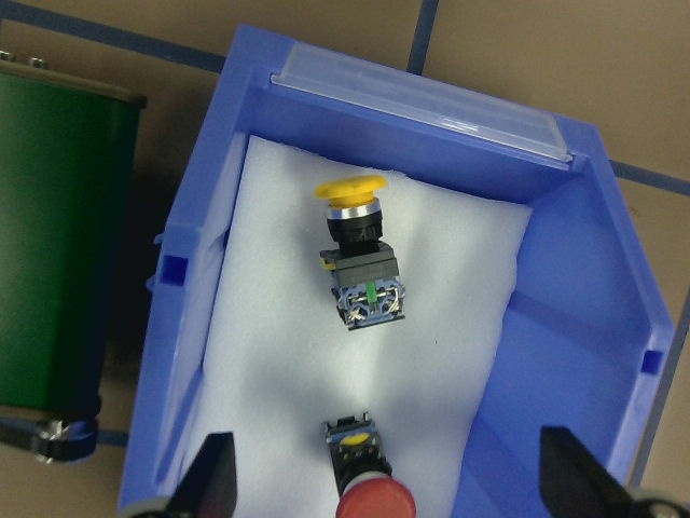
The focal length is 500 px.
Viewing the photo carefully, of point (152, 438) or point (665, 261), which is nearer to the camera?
point (152, 438)

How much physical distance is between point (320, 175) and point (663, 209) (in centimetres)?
24.4

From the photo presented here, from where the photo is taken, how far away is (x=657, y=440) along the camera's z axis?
37.2 cm

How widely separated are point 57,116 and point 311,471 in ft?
0.770

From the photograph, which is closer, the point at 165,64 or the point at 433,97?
the point at 433,97

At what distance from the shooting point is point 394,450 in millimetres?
309

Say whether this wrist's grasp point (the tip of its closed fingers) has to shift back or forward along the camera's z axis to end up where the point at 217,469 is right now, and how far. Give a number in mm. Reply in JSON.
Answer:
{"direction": "back", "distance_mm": 34}

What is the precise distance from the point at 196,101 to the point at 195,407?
173 mm

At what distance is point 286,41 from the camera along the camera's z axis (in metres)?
0.245

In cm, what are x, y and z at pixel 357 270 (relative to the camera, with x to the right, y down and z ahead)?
(0.3, 0.7, 25.6)

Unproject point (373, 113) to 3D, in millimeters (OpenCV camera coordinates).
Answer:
(11, -69, 241)

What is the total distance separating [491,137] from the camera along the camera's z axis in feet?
0.821

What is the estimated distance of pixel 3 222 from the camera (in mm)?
221

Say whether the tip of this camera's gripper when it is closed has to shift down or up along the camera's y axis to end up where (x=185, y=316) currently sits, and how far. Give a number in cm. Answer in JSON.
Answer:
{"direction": "up", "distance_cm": 3.9}

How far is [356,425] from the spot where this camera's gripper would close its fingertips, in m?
0.132

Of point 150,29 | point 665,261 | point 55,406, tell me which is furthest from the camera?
point 665,261

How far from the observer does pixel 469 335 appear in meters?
0.304

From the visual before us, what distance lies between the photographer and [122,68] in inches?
11.05

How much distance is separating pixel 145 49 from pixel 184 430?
0.208m

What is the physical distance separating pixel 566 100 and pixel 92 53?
0.289 meters

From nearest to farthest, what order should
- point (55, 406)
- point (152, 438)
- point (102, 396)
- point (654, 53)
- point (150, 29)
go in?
point (152, 438), point (55, 406), point (150, 29), point (102, 396), point (654, 53)

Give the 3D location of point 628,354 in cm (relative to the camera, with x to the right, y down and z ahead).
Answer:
(11.9, 4.2, 21.3)

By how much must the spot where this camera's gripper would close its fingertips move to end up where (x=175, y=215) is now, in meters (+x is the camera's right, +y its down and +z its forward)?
(-0.070, -0.074, 0.008)

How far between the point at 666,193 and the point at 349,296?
0.244 m

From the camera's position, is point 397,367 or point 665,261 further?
point 665,261

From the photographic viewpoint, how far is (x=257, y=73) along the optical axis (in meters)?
0.229

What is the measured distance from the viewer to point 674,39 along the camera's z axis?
1.077 ft
